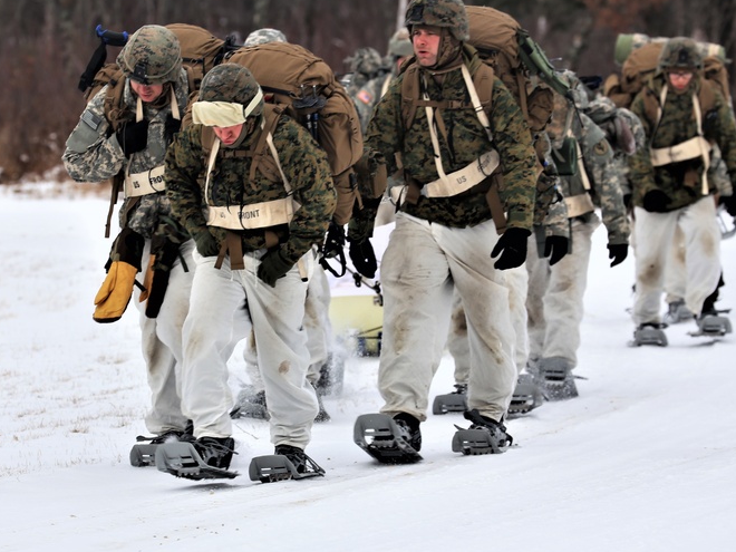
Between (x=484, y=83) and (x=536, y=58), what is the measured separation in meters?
0.46

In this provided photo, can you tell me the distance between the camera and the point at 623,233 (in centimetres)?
1991

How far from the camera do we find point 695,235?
24.2 m

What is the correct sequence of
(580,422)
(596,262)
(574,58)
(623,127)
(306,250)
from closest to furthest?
(306,250) → (580,422) → (623,127) → (596,262) → (574,58)

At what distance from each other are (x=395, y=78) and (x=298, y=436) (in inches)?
88.8

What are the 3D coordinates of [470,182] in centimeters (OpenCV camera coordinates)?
(50, -46, 1520)

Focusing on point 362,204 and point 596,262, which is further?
point 596,262

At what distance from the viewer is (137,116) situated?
603 inches

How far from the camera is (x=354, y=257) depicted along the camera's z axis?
15.6m

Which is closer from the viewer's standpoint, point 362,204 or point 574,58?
point 362,204

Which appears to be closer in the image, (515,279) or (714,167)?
(515,279)

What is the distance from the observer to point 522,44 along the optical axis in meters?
15.6

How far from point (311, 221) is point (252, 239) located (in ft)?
1.50

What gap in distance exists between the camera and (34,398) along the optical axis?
20.3 m

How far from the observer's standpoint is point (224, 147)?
14149 mm

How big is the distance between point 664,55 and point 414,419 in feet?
27.6

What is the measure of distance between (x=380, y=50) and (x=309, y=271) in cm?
4176

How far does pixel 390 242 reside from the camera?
15.8 m

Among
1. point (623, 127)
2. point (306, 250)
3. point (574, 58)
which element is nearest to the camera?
point (306, 250)

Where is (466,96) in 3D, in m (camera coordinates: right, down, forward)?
(0.48, -0.87, 15.16)

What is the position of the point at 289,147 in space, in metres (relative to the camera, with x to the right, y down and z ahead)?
(-0.35, -0.58, 14.05)

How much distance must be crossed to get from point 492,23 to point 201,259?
85.5 inches

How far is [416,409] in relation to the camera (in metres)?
15.3
